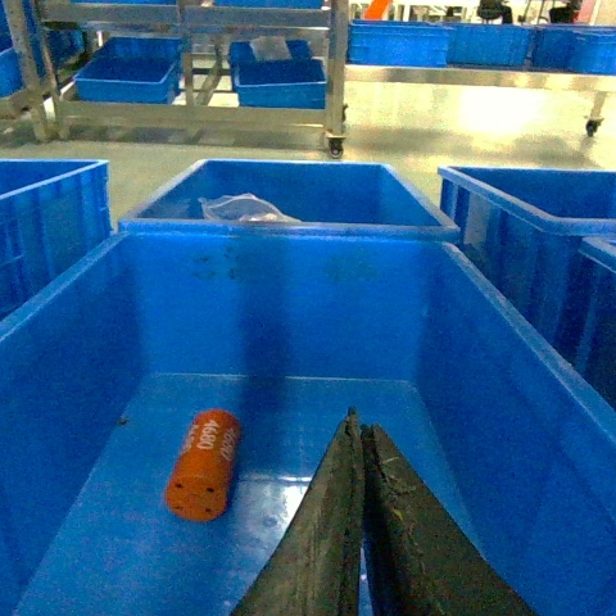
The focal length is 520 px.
measured distance the orange cap near (198,488) to the large bright-blue ribbed plastic crate near (44,208) - 52.5 cm
the orange cap near (198,488) width (real) - 4.0 cm
the large bright-blue ribbed plastic crate near (44,208) compared to the orange cap near (198,488), nearer - the orange cap
